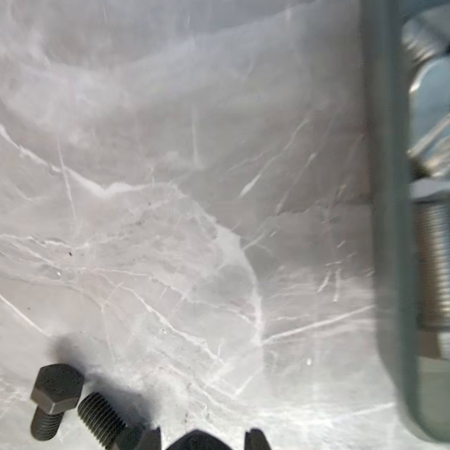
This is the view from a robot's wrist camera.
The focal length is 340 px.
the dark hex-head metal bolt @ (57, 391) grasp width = 1.9 centimetres
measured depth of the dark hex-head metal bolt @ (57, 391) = 16.0 centimetres
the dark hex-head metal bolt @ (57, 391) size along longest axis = 3.7 centimetres
